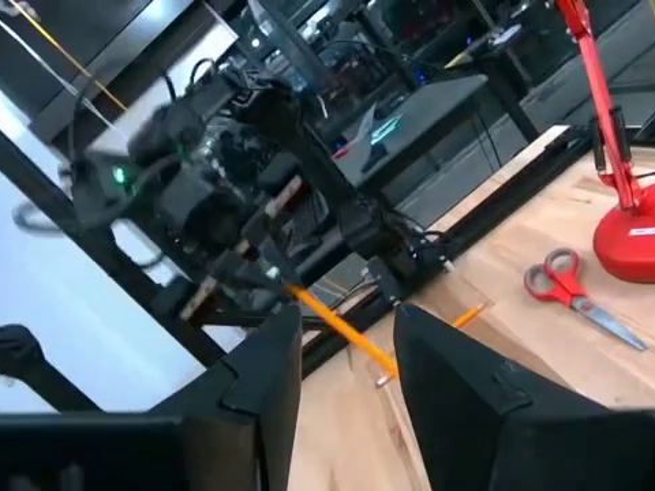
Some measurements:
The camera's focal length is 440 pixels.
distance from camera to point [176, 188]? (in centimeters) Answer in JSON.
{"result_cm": 38.8}
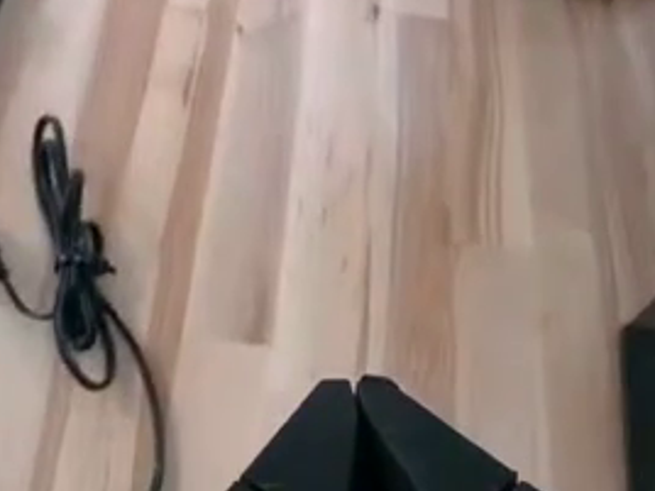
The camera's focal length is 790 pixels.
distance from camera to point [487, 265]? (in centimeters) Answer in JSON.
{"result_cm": 41.6}
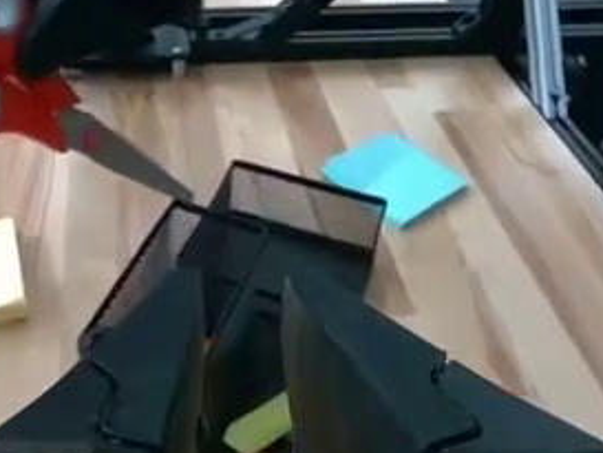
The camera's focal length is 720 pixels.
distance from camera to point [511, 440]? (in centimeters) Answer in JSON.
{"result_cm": 6.4}
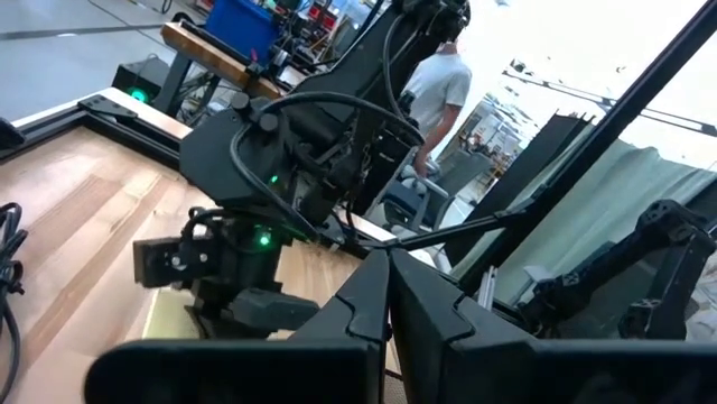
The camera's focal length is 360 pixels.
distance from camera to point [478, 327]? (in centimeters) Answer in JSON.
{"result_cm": 6.2}
